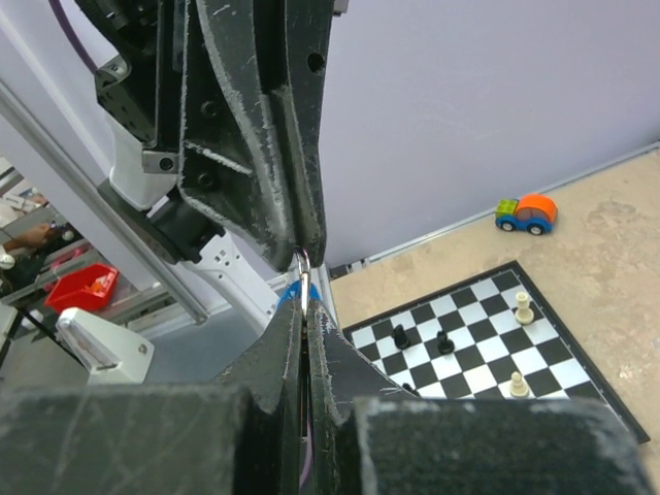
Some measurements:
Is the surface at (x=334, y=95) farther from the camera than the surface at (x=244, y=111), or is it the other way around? surface at (x=334, y=95)
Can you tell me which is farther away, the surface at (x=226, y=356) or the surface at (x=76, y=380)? surface at (x=76, y=380)
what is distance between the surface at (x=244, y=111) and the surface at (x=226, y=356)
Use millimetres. 782
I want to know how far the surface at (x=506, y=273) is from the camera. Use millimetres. 748
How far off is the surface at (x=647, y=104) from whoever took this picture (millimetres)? 842
